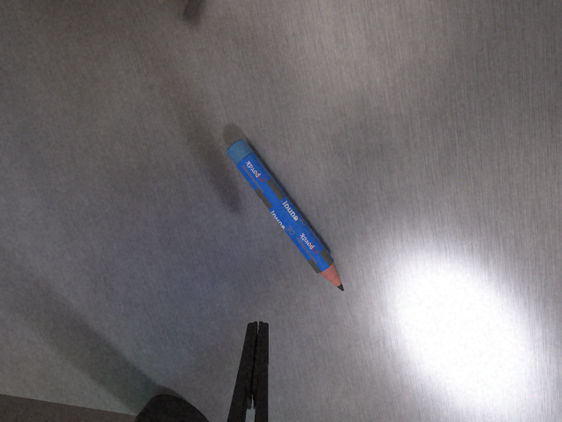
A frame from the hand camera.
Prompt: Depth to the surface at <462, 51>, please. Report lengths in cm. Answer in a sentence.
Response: Looking through the camera, the surface at <462, 51> is about 10.9cm away.

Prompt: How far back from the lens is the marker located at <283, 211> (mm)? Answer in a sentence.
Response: From where the picture was taken, the marker located at <283, 211> is about 141mm away.

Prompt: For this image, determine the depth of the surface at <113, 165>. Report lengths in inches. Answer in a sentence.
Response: Looking through the camera, the surface at <113, 165> is about 7.3in away.

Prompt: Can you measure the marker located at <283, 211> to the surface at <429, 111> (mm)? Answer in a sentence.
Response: The straight-line distance between the marker located at <283, 211> and the surface at <429, 111> is 91mm.

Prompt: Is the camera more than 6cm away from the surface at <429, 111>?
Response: yes

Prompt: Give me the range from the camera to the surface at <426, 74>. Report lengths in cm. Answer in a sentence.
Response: The z-distance from the camera to the surface at <426, 74> is 11.5cm.

